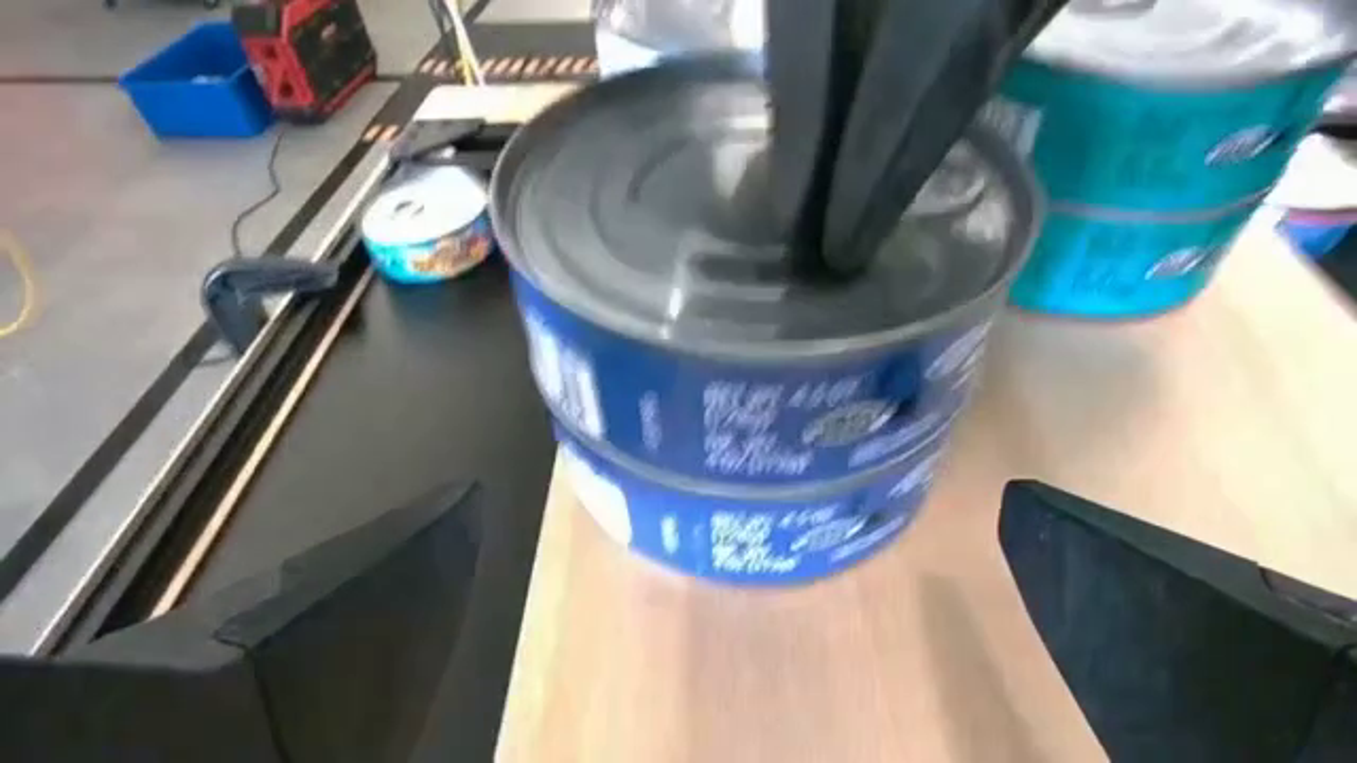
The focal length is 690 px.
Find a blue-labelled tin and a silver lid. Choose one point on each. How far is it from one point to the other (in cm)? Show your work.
Blue-labelled tin: pixel (751, 374), depth ≈ 8.6 cm
Silver lid: pixel (624, 229), depth ≈ 10.2 cm
Offset across the image ≈ 2.8 cm
Depth offset = 10.2 - 8.6 = 1.6 cm
Straight-line distance = √(offset across the image² + depth offset²) = √(2.8² + 1.6²) = 3.2 cm
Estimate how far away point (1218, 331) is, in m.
0.17
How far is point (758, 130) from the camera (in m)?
0.12
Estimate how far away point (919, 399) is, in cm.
9.7
